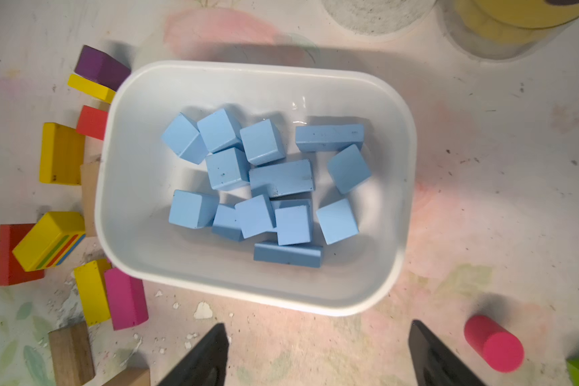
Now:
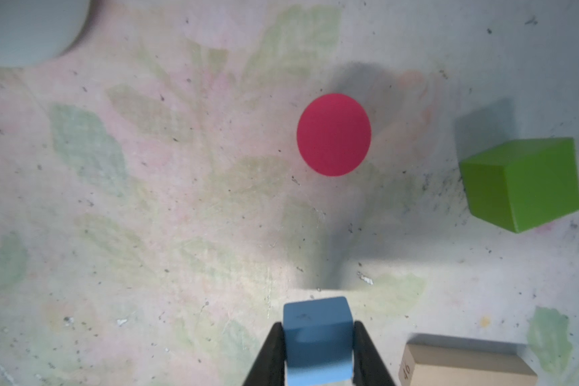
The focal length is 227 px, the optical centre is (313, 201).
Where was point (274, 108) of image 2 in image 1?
[451, 310]
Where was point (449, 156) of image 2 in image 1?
[558, 355]
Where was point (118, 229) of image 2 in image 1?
[349, 359]
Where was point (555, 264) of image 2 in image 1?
out of view
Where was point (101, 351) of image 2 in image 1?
out of view
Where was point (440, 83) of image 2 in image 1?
[551, 313]
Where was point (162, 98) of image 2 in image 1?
[391, 294]
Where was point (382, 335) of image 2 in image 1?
out of view
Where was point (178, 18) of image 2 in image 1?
[407, 260]
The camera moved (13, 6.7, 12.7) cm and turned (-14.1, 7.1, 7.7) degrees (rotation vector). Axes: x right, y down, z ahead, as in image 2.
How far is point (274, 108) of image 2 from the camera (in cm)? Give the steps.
Match in image 1: (451, 310)
Lens distortion: small, but non-square pixels can throw off triangulation
Depth by eye ≈ 11.6 cm
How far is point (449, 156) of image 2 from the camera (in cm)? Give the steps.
Match in image 1: (558, 355)
Lens distortion: small, but non-square pixels can throw off triangulation
Depth by eye ≈ 12.2 cm
